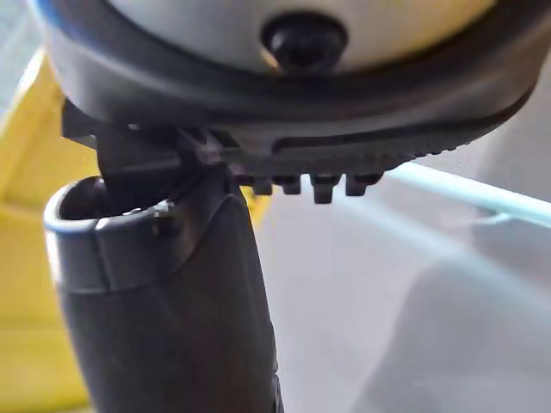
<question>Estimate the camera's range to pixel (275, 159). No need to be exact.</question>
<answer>Its depth is about 3in.</answer>
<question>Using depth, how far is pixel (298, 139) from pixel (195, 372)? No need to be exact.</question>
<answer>That's roughly 3in.</answer>
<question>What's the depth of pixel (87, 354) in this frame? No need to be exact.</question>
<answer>Roughly 3in.</answer>
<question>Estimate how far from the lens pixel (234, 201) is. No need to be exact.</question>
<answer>3in from the camera.</answer>
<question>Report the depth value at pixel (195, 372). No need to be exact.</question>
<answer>That's 3in.</answer>
